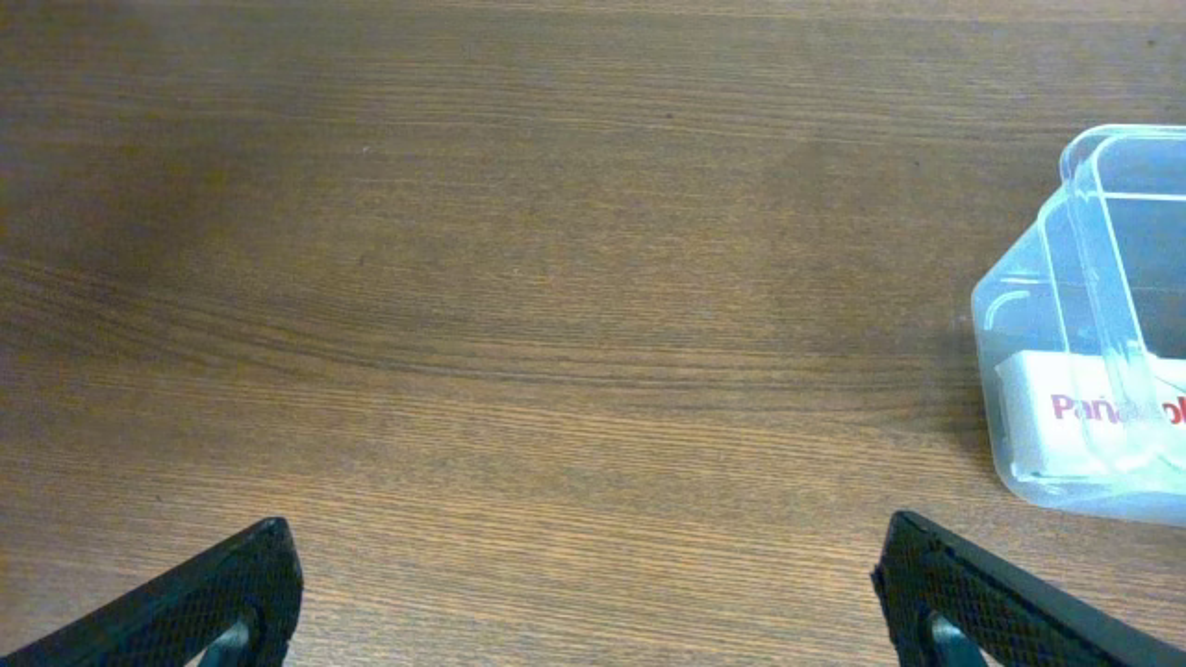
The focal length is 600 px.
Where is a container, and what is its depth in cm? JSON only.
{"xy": [1105, 302], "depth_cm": 20.3}
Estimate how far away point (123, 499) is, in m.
0.30
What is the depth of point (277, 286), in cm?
34.2
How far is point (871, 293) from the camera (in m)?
0.32
